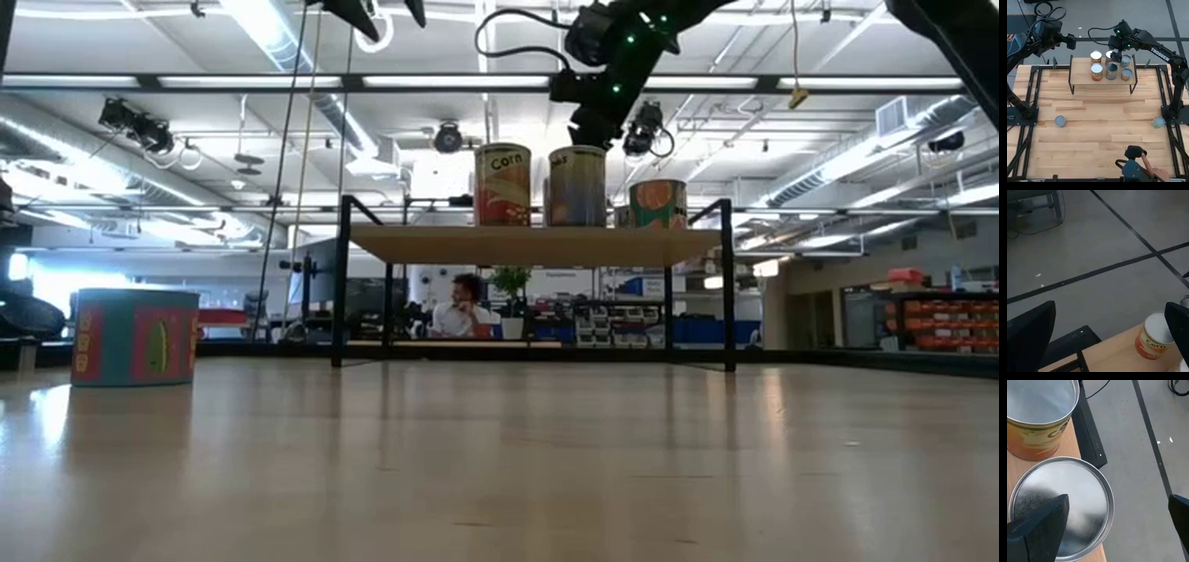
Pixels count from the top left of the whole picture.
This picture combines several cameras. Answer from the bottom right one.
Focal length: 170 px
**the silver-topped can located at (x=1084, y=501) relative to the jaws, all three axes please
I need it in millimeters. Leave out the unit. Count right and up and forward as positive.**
(-27, -7, 11)

